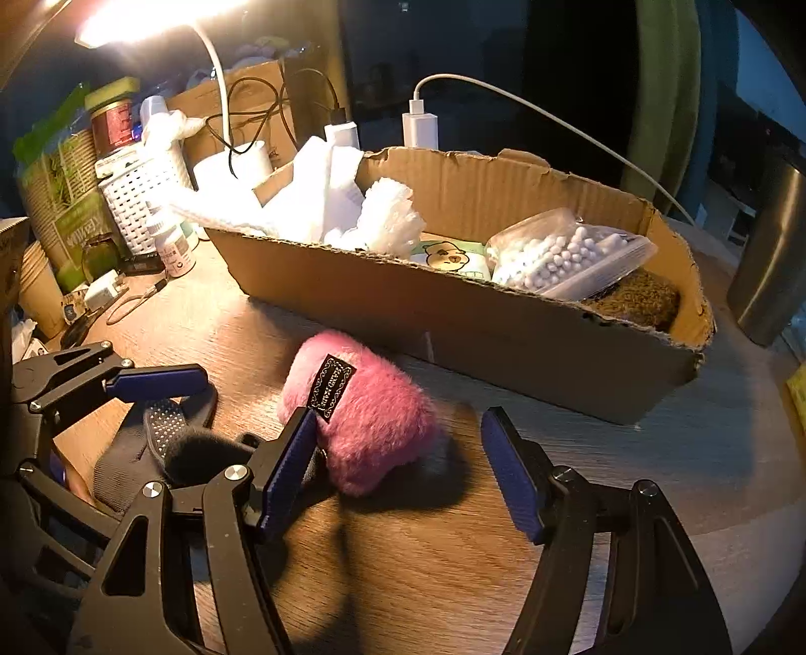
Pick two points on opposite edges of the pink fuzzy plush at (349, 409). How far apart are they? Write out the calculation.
Physical span ≈ 4.2 cm
Edges: (318, 437), (399, 368)
Apparent span = √((399 - 318)² + (437 - 368)²) = 106 px
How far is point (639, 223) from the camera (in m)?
0.146
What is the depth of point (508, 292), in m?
0.090
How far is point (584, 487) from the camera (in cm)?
6.4
